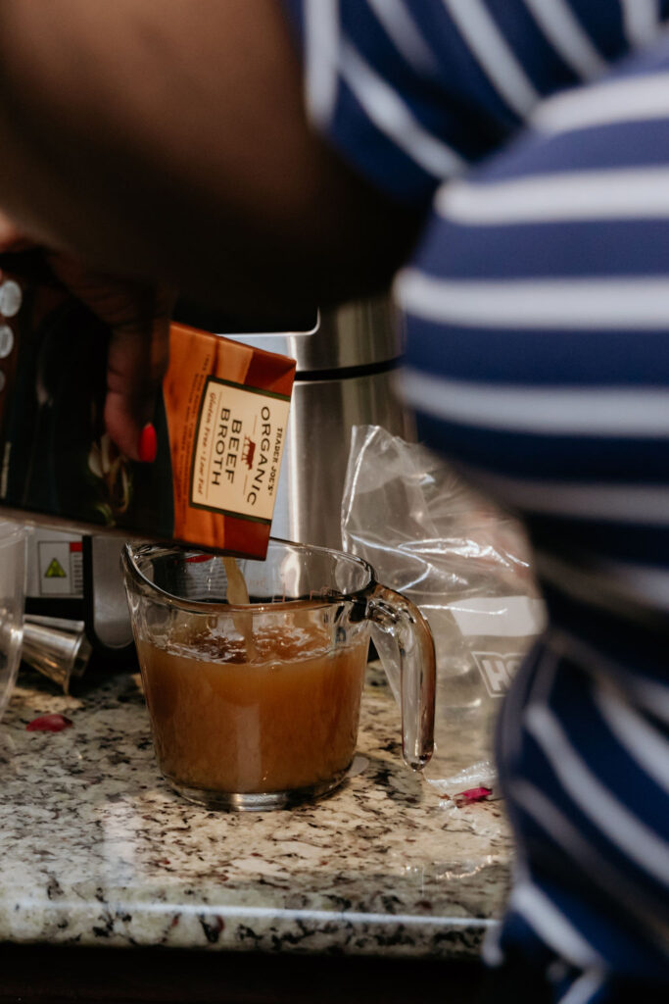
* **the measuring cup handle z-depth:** 1007 millimeters.
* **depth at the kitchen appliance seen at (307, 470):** 1189 millimeters.
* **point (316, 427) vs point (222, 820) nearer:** Point (222, 820).
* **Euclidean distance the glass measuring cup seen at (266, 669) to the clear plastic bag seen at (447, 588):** 169 millimeters.
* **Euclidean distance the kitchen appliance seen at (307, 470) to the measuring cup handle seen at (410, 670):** 228 millimeters.
